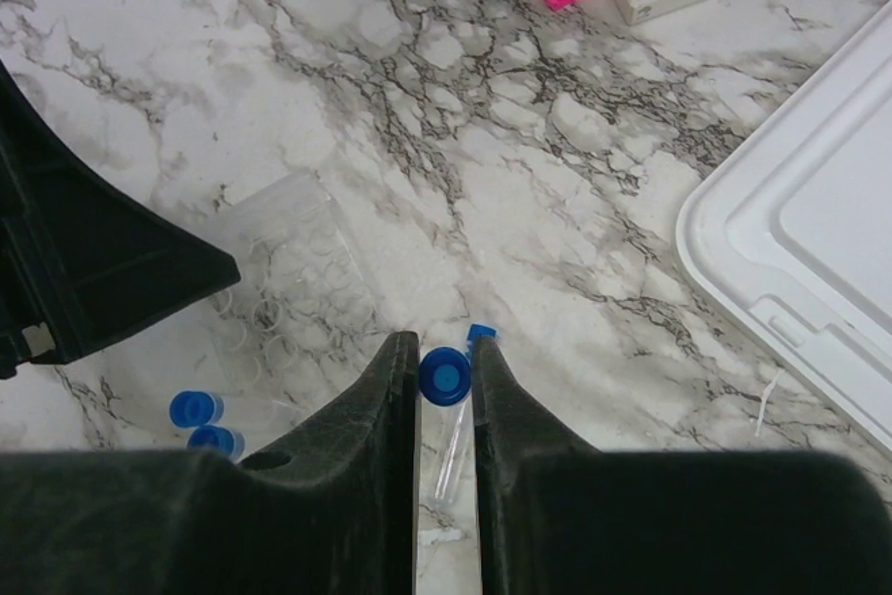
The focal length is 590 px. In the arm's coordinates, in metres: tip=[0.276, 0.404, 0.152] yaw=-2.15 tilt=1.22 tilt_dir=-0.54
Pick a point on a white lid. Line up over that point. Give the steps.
White lid: at (818, 222)
Spot straight below the gripper: (495, 409)
Error right in the picture ~ 0.150 m
Error up in the picture ~ 0.076 m
Picture right, in the arm's axes = (cos(yaw), sin(yaw)) = (cos(-2.15), sin(-2.15)) = (-0.547, -0.837)
Picture up, in the arm's axes = (-sin(yaw), cos(yaw)) = (0.837, -0.547)
Move = error right * picture right + error up * picture up = 0.150 * (-0.547, -0.837) + 0.076 * (0.837, -0.547) = (-0.018, -0.167) m
Target = tip + move = (0.276, 0.404) + (-0.018, -0.167) = (0.258, 0.237) m
Distance to move = sqrt((-0.018)**2 + (-0.167)**2) = 0.168 m
Lined up already (within 0.02 m)? 0.168 >= 0.02, so no
